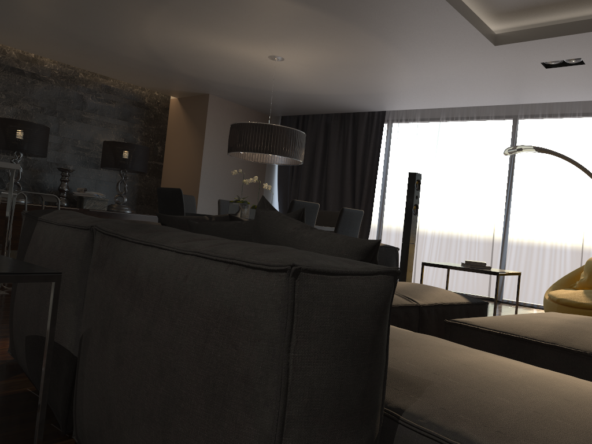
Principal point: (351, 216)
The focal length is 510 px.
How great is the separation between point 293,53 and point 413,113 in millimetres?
2779

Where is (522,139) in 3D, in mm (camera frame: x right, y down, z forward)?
(2254, -1022, 6723)

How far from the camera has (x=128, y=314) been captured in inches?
47.8

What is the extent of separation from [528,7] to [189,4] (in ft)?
9.16

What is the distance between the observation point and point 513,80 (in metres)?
5.40

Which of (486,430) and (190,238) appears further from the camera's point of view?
(190,238)

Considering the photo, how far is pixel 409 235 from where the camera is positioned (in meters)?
4.13

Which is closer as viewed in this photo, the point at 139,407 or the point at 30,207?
the point at 139,407

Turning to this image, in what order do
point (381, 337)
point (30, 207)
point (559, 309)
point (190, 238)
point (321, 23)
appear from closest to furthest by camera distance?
1. point (381, 337)
2. point (190, 238)
3. point (559, 309)
4. point (321, 23)
5. point (30, 207)

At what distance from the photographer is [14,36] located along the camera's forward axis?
5.57m

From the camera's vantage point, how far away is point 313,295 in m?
0.84

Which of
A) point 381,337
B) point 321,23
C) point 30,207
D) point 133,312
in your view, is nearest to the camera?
point 381,337

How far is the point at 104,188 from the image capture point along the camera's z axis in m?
7.16

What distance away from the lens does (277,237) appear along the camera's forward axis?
4.49 ft

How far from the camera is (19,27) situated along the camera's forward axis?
5.27 metres

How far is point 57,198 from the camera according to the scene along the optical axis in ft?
14.4

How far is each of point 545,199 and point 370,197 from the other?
2493 millimetres

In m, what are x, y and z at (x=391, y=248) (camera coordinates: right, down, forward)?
(0.29, 0.24, 3.76)

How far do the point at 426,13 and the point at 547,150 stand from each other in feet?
6.56

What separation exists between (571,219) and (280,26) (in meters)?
4.17

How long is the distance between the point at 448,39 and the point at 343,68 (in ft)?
4.74

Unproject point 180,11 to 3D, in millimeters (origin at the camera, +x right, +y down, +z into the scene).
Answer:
(-1497, -1793, 4434)

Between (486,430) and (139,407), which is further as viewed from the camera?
(139,407)
